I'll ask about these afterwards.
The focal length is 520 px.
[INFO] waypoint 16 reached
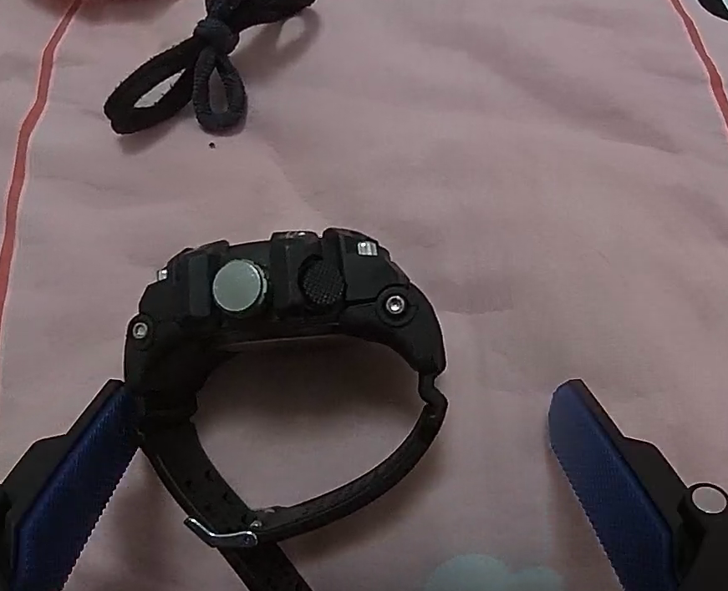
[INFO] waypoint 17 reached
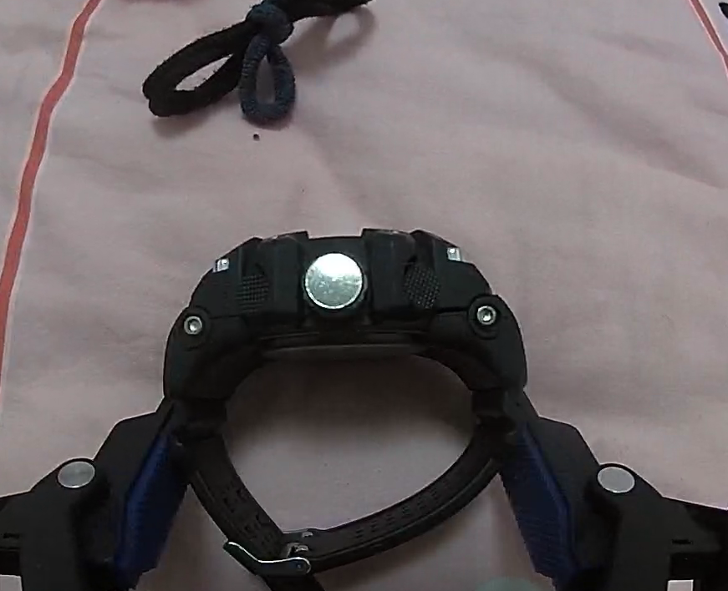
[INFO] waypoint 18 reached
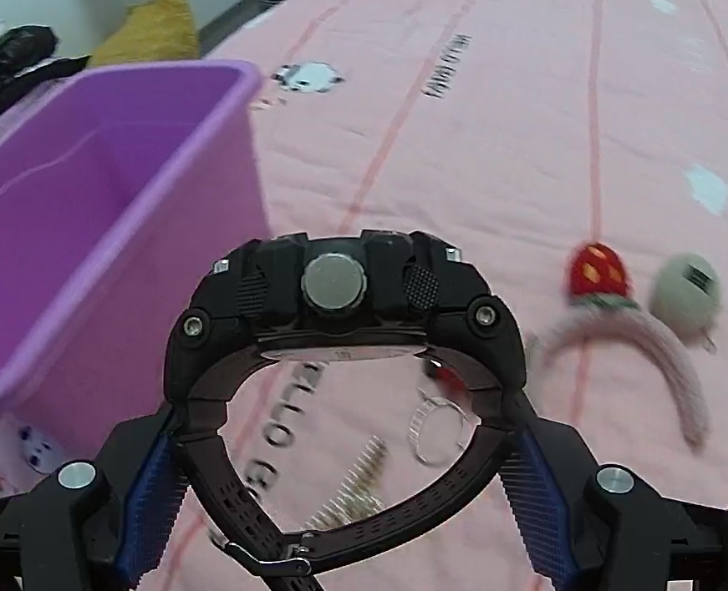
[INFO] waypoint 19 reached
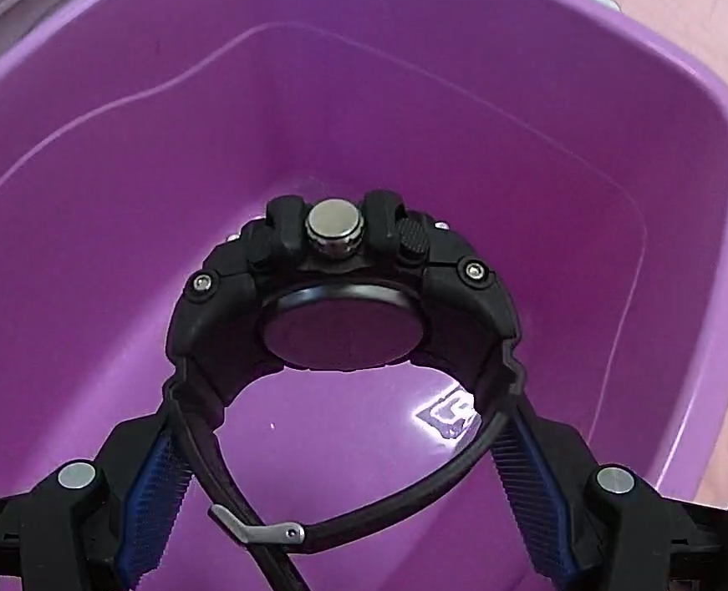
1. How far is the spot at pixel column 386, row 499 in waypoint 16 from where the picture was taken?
11.7 cm, roughly.
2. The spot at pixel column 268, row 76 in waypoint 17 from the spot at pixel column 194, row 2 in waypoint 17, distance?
Around 5.0 cm, point to point.
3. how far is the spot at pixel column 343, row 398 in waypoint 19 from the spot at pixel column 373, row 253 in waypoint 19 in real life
The distance is about 20.0 cm.
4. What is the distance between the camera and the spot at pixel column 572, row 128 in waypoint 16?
It's 14.0 cm away.
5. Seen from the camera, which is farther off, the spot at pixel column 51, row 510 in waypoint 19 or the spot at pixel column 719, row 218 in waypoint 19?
Looks like the spot at pixel column 719, row 218 in waypoint 19.
